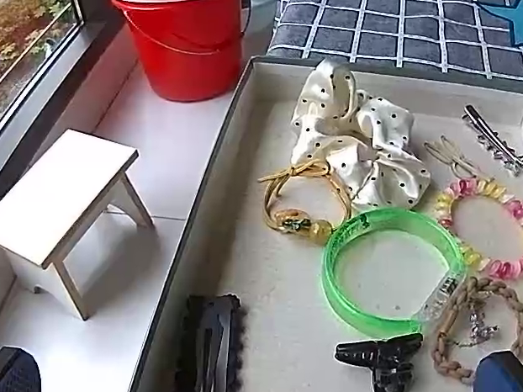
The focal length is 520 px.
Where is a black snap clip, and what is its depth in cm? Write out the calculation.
Pixel: (206, 368)
Opposite edges: (175, 367), (238, 372)
Size in pixels = √((238 − 175)² + (372 − 367)²) = 63 px
Real size ≈ 3.0 cm
Distance from the camera = focal length × real size / size in pixels = 520 × 3.0 / 63 = 24.8 cm
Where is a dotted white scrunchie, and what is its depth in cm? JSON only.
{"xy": [361, 133], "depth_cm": 31.7}
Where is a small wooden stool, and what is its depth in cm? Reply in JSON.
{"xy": [71, 209], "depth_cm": 83.1}
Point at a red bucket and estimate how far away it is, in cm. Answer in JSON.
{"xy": [181, 32], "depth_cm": 112.8}
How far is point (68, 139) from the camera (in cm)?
94.8
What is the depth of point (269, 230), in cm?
29.8
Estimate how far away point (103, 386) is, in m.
0.819
